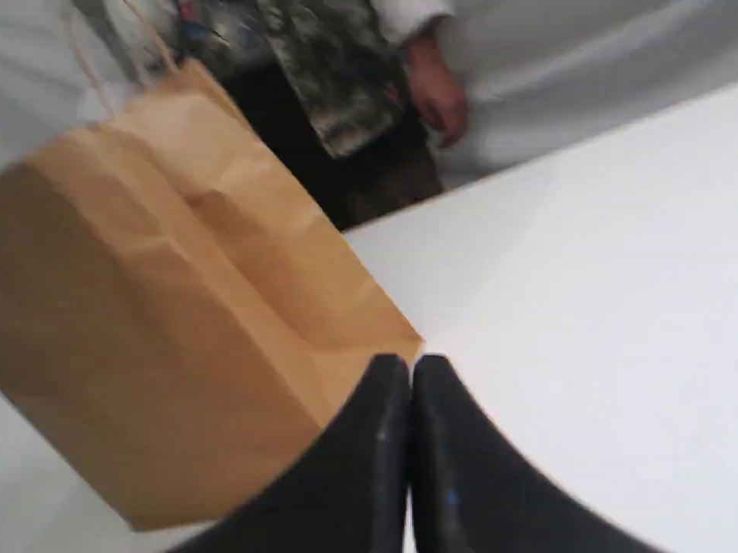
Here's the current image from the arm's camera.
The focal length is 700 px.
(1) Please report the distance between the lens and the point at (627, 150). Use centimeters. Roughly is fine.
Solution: approx. 50 cm
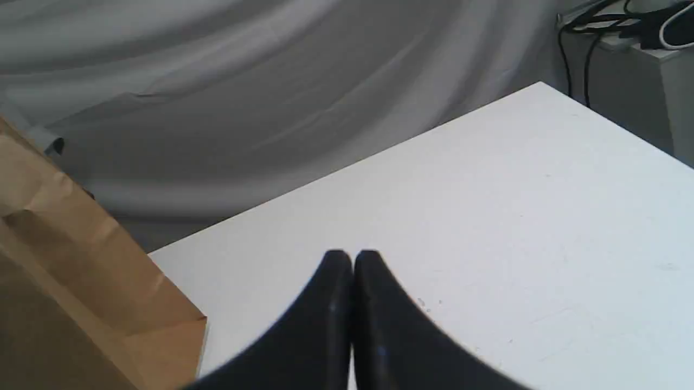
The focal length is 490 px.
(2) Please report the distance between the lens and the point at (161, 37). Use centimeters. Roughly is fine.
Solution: approx. 100 cm
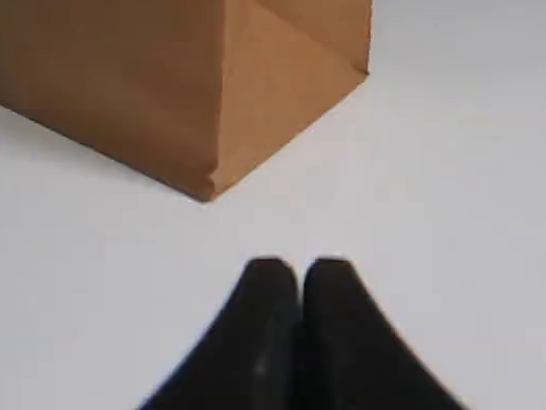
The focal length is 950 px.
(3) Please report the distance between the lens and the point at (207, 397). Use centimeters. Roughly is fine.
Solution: approx. 8 cm
